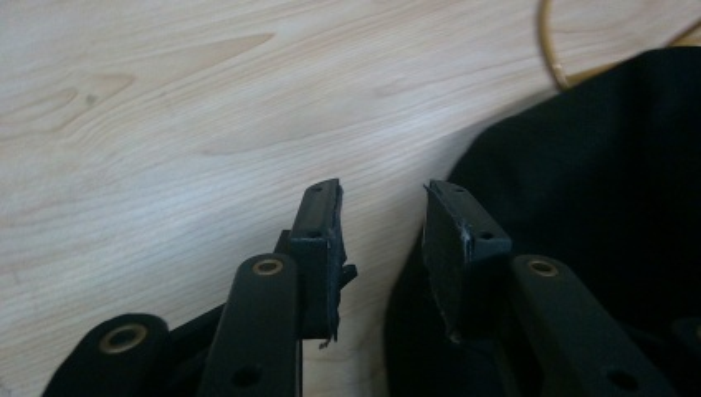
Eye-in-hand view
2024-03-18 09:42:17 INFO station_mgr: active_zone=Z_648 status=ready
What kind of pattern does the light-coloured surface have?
Wood grain
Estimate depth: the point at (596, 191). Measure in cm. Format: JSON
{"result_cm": 17.3}
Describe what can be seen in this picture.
A black gripper is held open over a pale surface, with a dark fabric-like item on the right and part of a thin tan loop at the top right.
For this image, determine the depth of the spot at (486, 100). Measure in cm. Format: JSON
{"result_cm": 19.9}
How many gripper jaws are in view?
There are two gripper jaws.
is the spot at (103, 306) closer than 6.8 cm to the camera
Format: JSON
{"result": false}
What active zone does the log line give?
Z_648
